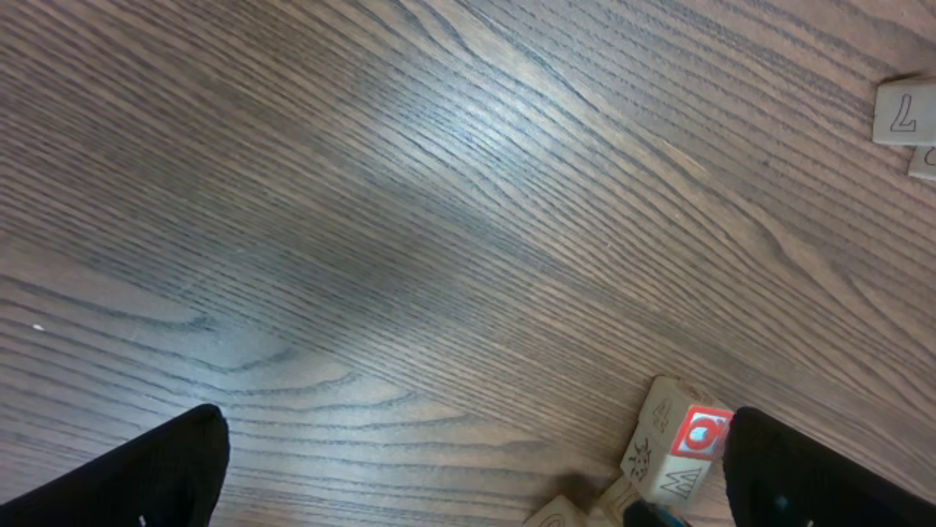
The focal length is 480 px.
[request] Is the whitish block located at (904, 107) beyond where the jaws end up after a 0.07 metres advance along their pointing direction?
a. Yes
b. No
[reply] a
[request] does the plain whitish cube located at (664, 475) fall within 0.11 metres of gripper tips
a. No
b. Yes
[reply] a
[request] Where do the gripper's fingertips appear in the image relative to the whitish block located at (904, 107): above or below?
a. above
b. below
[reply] b
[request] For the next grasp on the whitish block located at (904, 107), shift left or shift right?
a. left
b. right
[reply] b
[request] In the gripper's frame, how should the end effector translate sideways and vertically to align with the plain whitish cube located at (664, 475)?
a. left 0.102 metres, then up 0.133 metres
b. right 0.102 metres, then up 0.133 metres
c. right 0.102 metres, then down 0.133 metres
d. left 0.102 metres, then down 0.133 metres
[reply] c
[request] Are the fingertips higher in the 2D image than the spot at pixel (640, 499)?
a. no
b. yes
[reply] b
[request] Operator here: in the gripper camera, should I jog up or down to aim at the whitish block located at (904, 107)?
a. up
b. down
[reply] a
